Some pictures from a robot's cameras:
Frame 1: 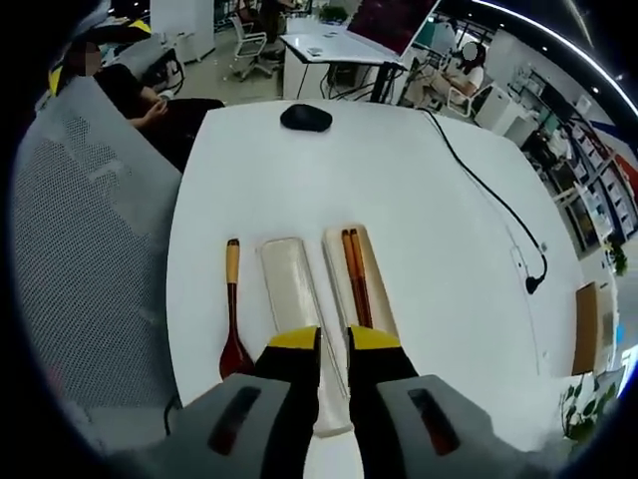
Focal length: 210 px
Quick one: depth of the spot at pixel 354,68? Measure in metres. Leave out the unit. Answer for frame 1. 1.947
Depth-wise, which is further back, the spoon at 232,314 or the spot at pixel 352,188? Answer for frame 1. spot at pixel 352,188
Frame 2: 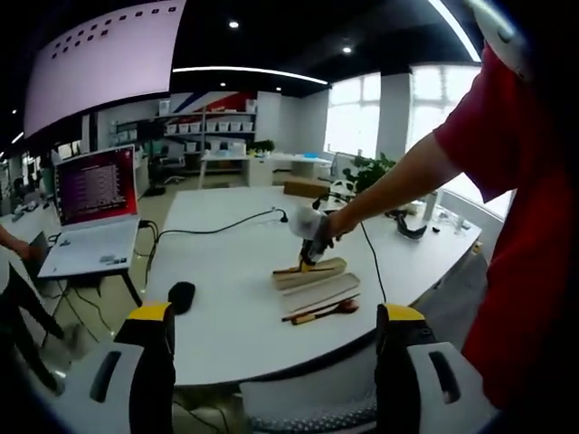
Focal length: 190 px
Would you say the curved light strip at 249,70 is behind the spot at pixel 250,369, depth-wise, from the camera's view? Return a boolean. True
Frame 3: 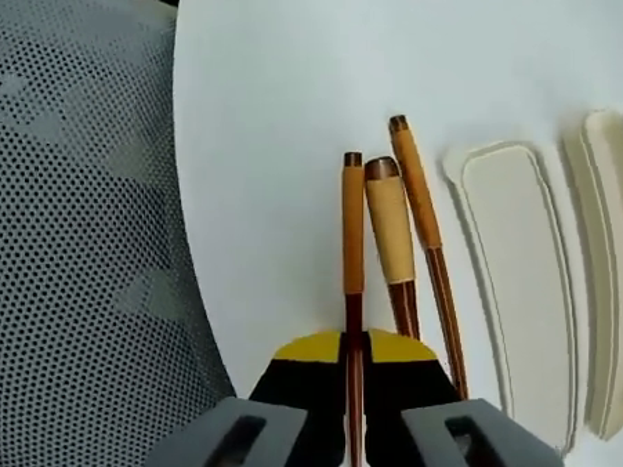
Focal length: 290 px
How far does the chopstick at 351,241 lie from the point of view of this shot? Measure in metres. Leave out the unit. 0.120
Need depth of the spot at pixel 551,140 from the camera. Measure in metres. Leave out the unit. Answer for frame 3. 0.114
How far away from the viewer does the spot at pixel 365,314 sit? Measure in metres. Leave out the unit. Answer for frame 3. 0.126
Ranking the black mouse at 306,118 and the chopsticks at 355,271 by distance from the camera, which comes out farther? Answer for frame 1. black mouse
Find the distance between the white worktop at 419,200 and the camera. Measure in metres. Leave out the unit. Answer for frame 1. 0.317
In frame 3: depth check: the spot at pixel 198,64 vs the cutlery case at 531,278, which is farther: spot at pixel 198,64
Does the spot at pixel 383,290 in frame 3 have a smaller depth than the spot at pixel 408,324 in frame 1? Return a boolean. True
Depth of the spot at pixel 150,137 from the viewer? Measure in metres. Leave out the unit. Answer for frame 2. 3.179
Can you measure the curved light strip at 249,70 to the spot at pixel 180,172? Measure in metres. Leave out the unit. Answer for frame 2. 3.305
